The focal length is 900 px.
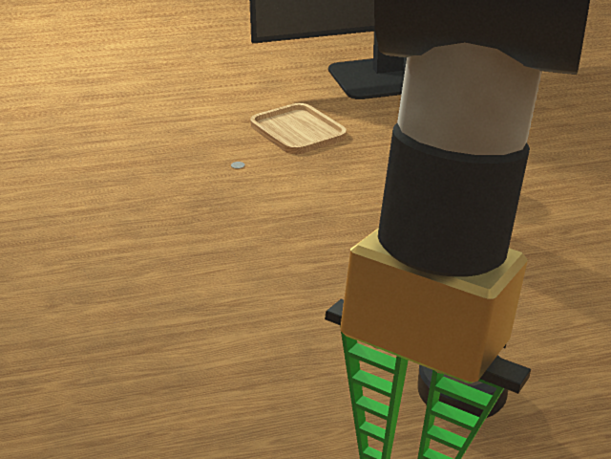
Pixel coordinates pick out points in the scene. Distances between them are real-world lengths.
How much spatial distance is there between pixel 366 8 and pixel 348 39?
275 millimetres

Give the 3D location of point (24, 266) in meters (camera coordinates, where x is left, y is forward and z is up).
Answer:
(0.382, 1.227, -0.050)

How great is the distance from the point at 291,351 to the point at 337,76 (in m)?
0.813

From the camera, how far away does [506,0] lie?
13.47 inches

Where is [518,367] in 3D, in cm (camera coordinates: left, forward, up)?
(-10.4, 43.6, -6.7)

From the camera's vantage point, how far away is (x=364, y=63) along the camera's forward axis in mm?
1806

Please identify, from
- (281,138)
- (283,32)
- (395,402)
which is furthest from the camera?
(283,32)

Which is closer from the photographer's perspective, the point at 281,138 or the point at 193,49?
the point at 281,138

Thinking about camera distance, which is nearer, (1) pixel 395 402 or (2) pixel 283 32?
(1) pixel 395 402

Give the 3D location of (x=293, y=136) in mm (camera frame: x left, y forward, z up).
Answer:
(20, 1548, 160)

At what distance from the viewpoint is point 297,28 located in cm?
166.0

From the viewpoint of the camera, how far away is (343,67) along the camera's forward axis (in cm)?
179.0

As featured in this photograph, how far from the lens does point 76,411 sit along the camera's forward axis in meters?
0.988

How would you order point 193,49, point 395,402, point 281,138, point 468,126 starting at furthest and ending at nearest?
point 193,49, point 281,138, point 395,402, point 468,126

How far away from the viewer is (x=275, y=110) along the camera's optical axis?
1.614m

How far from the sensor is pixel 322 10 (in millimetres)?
1655

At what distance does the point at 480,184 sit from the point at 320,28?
1336 mm

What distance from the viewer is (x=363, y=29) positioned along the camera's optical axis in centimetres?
169.6

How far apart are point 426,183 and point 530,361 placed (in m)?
0.715

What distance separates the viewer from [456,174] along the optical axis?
1.253 feet

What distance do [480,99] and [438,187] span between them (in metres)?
0.042

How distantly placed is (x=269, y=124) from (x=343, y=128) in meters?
0.134
